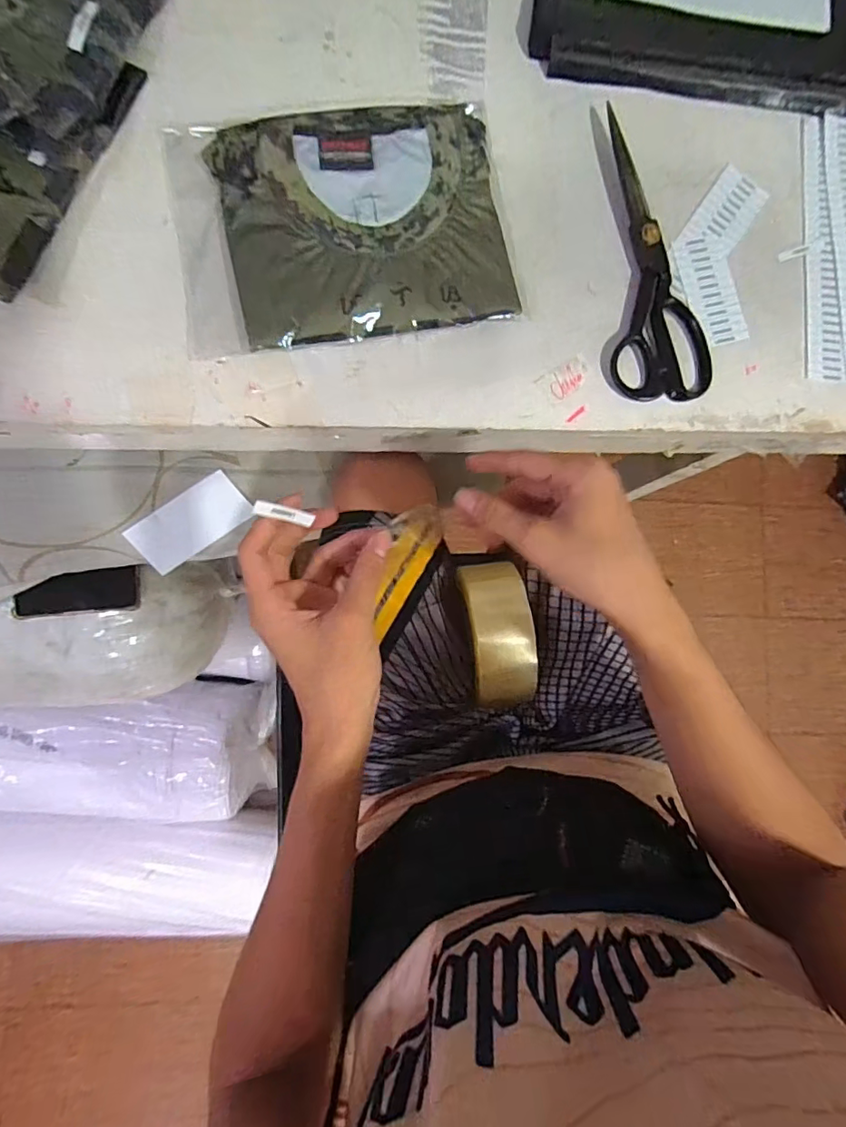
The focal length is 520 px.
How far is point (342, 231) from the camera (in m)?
0.386
